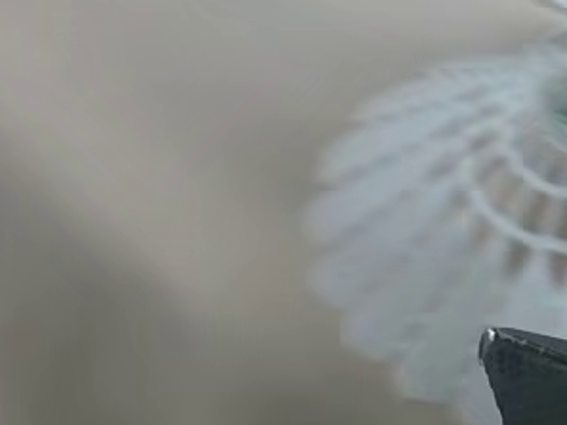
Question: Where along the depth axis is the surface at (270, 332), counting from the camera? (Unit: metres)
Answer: 0.137 m

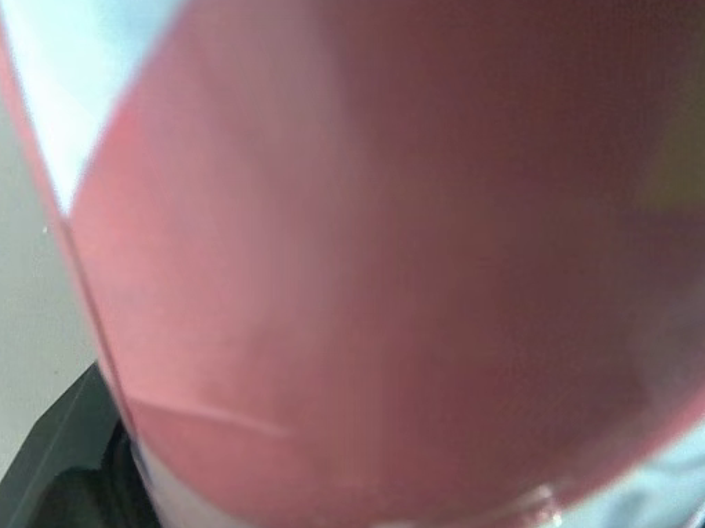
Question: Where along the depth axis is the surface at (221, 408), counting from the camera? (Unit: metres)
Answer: 0.093 m

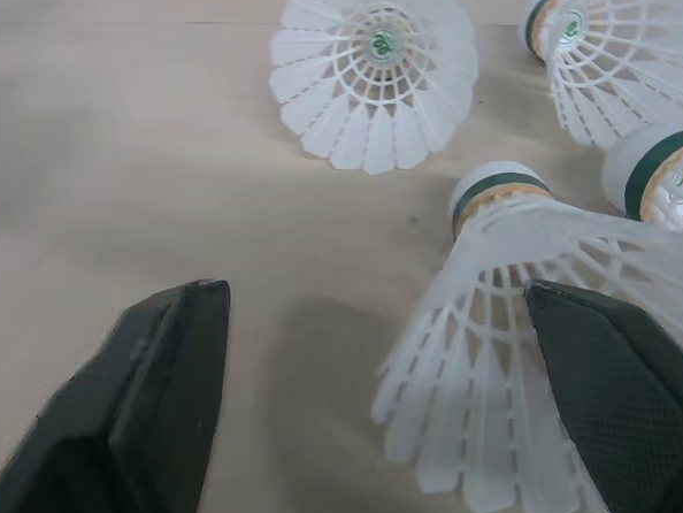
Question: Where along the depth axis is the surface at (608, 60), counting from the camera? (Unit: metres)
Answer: 0.154 m

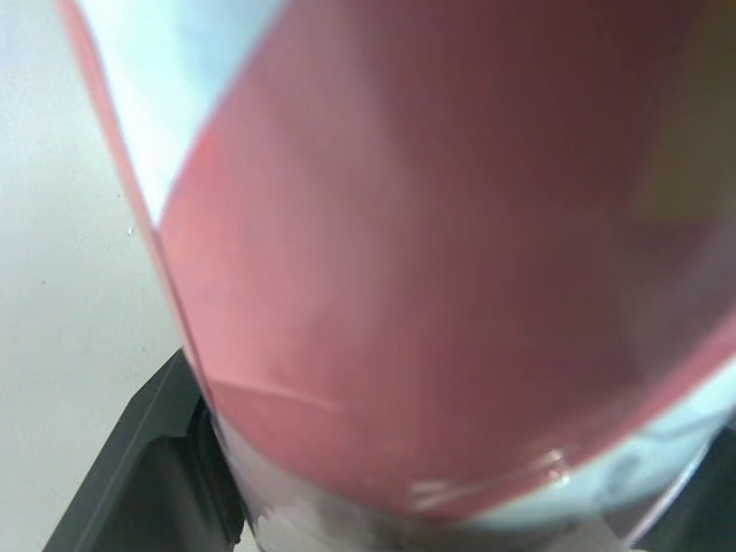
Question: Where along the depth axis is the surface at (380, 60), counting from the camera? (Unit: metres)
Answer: 0.074 m

